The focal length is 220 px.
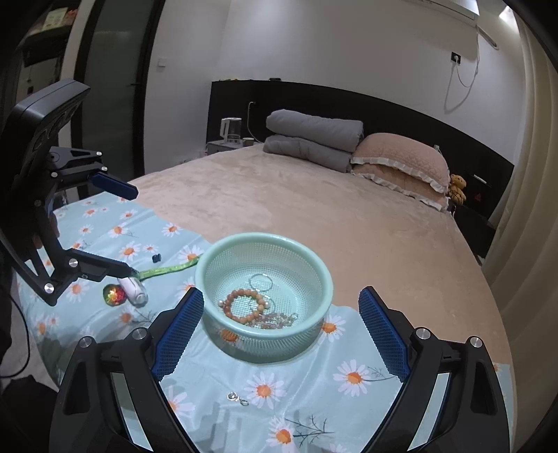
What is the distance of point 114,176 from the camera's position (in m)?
0.171

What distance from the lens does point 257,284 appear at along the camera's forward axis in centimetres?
39.2

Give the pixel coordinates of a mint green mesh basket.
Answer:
(209, 258)

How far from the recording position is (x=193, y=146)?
2.103 m

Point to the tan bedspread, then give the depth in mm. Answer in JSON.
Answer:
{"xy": [314, 209], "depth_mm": 704}

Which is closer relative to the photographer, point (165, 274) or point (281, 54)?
point (165, 274)

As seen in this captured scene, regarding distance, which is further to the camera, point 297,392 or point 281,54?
point 281,54

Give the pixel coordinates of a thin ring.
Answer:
[261,281]

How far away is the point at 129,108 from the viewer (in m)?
1.252

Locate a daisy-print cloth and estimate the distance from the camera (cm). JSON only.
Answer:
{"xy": [216, 383], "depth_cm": 22.6}

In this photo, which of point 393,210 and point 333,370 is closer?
point 333,370

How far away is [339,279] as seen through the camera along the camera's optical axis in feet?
1.411

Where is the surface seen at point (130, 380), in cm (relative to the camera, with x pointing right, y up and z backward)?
(-4.9, -4.9, -4.5)

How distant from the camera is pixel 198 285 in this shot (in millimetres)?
274

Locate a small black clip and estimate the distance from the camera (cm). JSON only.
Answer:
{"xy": [156, 258], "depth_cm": 39.1}

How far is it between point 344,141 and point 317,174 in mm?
320

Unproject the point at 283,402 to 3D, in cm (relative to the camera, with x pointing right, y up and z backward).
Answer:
(0.7, -22.6, -21.8)

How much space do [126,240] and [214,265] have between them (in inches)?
10.61

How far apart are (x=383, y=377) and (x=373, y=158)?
1232mm

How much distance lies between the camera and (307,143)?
1287mm

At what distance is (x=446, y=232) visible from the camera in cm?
77.1

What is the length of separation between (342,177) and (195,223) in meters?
0.890

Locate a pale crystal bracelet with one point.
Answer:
(277,319)
